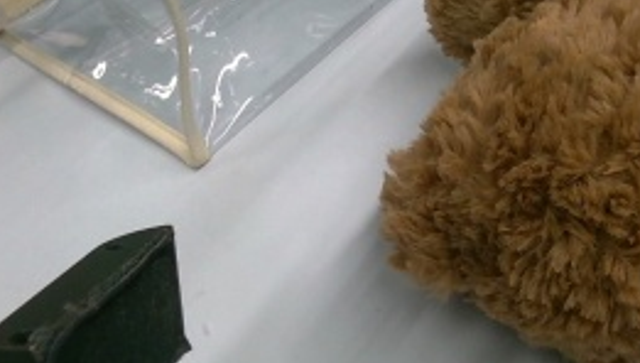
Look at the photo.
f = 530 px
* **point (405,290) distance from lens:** 0.232 m
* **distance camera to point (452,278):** 0.173 m
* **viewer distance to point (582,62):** 0.143 m
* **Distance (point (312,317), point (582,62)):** 0.149 m
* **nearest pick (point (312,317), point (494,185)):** Point (494,185)
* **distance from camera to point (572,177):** 0.133 m
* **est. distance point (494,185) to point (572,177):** 0.023 m
